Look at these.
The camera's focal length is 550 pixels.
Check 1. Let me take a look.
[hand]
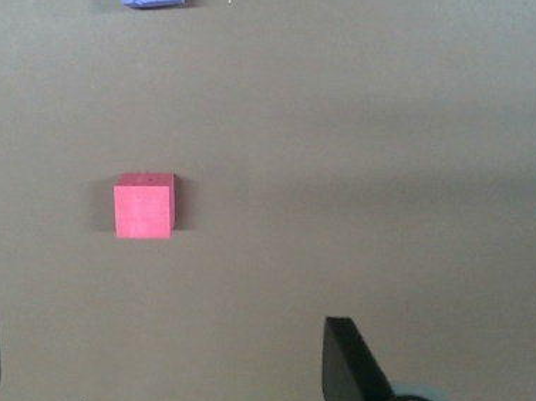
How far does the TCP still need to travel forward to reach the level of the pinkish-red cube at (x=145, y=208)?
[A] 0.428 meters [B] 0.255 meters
A
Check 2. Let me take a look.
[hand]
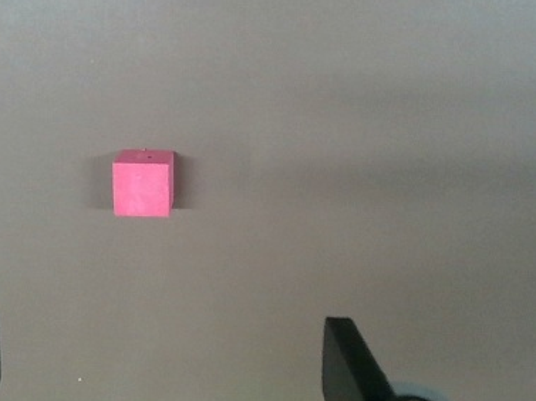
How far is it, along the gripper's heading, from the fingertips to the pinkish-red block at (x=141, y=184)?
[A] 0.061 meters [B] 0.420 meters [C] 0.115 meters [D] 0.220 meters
B
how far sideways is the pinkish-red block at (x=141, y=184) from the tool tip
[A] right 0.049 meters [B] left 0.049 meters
B
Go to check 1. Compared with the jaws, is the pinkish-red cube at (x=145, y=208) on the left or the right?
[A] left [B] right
A
